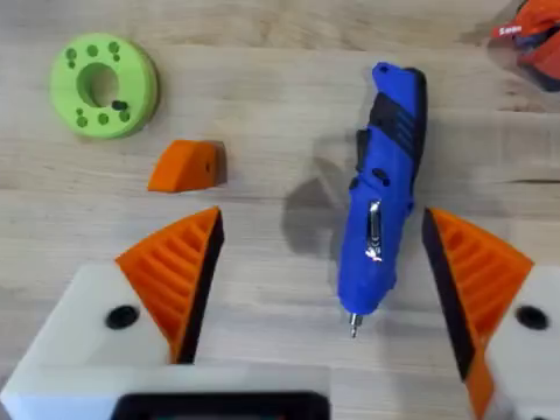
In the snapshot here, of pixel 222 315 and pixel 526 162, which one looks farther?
pixel 222 315

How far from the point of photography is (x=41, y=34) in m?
0.40

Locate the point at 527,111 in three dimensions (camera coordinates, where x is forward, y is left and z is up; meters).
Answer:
(0.343, -0.210, 0.084)

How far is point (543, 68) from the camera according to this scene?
304 mm

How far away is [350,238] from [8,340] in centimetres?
34.5

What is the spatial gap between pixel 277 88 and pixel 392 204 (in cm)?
14.4

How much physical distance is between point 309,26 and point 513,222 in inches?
9.67

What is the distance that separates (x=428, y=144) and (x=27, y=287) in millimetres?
395

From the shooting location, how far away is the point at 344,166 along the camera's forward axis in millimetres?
372

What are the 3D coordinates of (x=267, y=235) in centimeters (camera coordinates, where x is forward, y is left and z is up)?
(38.9, 1.0, -2.3)

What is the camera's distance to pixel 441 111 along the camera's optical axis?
35.4 centimetres

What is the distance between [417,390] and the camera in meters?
0.38

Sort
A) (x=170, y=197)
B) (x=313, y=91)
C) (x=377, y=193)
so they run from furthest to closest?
(x=170, y=197) → (x=313, y=91) → (x=377, y=193)

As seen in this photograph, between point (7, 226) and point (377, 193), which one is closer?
point (377, 193)

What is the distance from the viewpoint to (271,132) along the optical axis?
379 mm

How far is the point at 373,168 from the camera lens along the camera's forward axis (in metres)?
0.33

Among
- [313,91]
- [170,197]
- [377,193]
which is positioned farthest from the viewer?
[170,197]

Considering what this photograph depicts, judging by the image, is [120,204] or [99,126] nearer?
[99,126]

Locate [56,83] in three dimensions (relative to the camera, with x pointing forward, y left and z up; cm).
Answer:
(38.3, 19.0, 10.9)

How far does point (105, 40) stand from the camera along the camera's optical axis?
372mm

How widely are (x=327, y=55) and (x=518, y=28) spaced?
150 mm

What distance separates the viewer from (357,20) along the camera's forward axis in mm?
357

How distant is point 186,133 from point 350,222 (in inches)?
6.62
